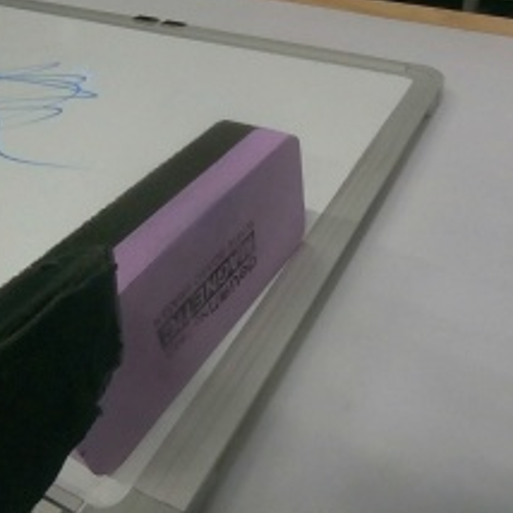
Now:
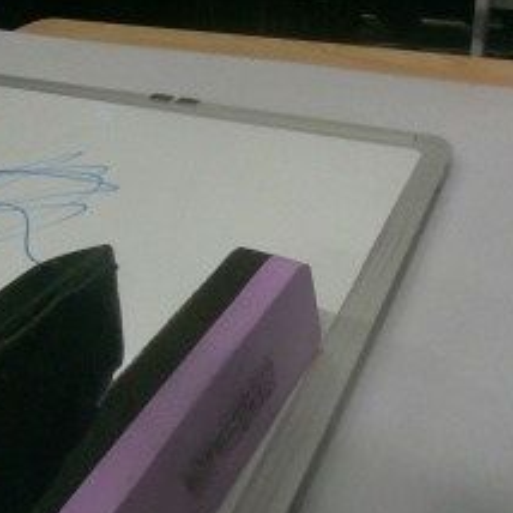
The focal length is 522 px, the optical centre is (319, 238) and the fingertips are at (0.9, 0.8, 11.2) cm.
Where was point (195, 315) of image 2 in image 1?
[176, 170]
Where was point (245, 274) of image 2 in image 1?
[230, 141]
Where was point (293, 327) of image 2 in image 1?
[278, 203]
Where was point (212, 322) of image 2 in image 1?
[194, 177]
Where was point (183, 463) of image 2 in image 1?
[156, 308]
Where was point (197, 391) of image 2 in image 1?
[176, 234]
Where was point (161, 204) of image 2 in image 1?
[141, 111]
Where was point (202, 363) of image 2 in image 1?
[183, 209]
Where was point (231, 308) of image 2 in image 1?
[215, 166]
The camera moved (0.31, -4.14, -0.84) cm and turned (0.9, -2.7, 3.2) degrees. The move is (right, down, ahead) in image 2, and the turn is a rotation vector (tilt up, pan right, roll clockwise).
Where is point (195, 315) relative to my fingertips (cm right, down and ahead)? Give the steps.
Match in image 1: (176, 170)
Lens distortion: small
Without the rotation = (176, 170) rotated by (-0.9, 2.7, -3.2) degrees = (199, 186)
Parallax in y = 186 - 315 = -129 px
Pixels from centre = 186 - 238 = -52 px
Depth = (focal length · move down - pixels from centre · move ahead) / parallax = (522 · (-4.14) - (-52) · (-0.84)) / (-129) = (-2161.08 - 43.68) / (-129) = -2204.76 / (-129) = 17.1 cm
Right of the camera = (x - centre x) · depth / focal length = (195 - 319) · 17.1 / 522 = -4.1 cm
Down from the camera = (y - centre y) · depth / focal length = (315 - 238) · 17.1 / 522 = 2.5 cm
Offset = (right, down, depth) - fingertips = (-4.1, 2.5, 17.1) - (0.9, 0.8, 11.2) = (-5.0, 1.7, 5.9) cm
Would the fingertips close on that exact spot? no
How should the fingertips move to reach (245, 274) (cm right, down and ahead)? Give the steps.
Match in image 1: (230, 141)
Lens distortion: small
Without the rotation = (230, 141) rotated by (-0.9, 2.7, -3.2) degrees = (250, 154)
Parallax in y = 154 - 274 = -120 px
Pixels from centre = 154 - 238 = -84 px
Depth = (focal length · move down - pixels from centre · move ahead) / parallax = (522 · (-4.14) - (-84) · (-0.84)) / (-120) = (-2161.08 - 70.56) / (-120) = -2231.64 / (-120) = 18.6 cm
Right of the camera = (x - centre x) · depth / focal length = (245 - 319) · 18.6 / 522 = -2.6 cm
Down from the camera = (y - centre y) · depth / focal length = (274 - 238) · 18.6 / 522 = 1.3 cm
Offset = (right, down, depth) - fingertips = (-2.6, 1.3, 18.6) - (0.9, 0.8, 11.2) = (-3.5, 0.5, 7.4) cm
Would the fingertips close on that exact spot? no
